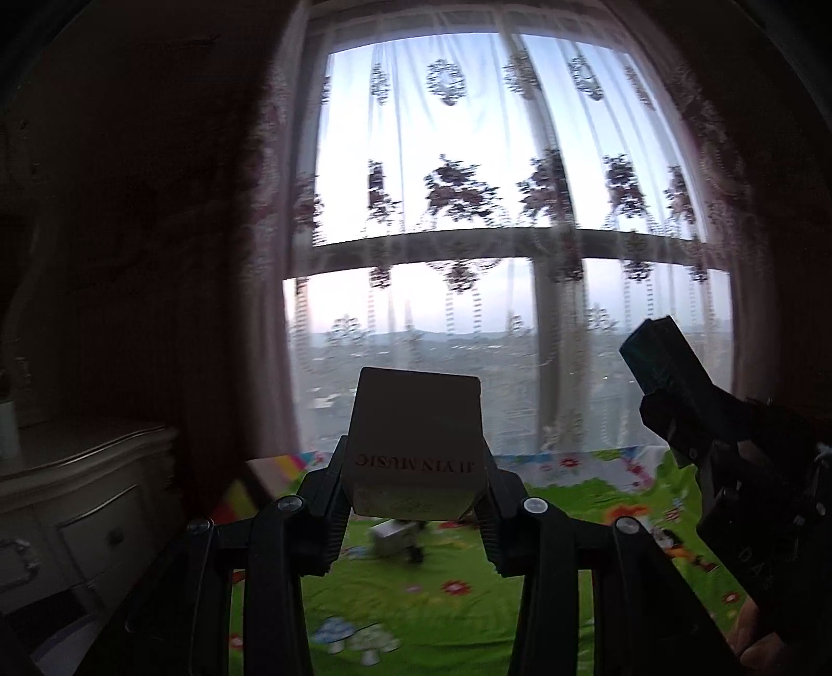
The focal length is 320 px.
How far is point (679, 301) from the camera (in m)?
0.62
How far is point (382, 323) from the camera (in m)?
0.77
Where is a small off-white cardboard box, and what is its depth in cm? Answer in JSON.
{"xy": [414, 453], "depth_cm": 8.8}
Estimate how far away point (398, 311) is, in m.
0.76
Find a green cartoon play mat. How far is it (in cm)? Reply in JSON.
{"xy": [442, 614], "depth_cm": 30.5}
